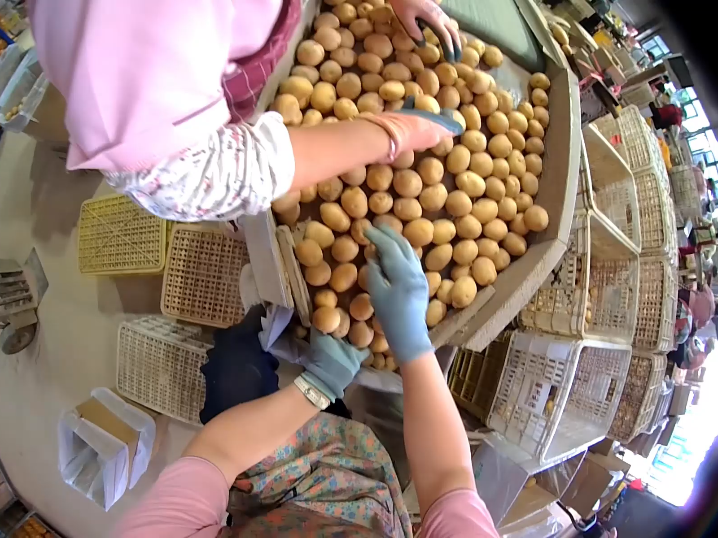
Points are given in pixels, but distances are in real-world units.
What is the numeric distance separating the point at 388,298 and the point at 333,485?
393 mm

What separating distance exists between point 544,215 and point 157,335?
1243 mm

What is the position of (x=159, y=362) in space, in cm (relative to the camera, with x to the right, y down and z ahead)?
(-76.5, 36.7, 83.1)

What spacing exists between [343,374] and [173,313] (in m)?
0.792

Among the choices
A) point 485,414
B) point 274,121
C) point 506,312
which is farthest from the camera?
point 485,414

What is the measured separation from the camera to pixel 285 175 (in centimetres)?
22.4

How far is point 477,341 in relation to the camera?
0.414m

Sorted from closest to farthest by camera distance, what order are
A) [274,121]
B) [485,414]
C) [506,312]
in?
[274,121], [506,312], [485,414]

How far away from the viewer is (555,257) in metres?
0.415

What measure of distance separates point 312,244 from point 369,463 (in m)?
0.529

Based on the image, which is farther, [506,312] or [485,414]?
[485,414]

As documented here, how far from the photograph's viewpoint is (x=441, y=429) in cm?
31.1

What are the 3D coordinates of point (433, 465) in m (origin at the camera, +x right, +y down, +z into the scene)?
(0.113, 0.266, 0.302)

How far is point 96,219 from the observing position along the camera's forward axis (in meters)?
0.759

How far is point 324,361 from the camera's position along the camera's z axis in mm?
401

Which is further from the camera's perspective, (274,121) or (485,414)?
(485,414)

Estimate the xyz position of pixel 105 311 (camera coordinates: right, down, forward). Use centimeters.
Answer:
(-131.9, 22.2, 99.0)

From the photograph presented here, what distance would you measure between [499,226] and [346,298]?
1.034 ft

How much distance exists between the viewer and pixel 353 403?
4.083 ft

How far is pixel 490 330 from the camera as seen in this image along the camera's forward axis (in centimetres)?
41.5

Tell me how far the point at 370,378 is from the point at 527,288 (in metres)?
0.402

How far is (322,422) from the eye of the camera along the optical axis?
1.870 ft
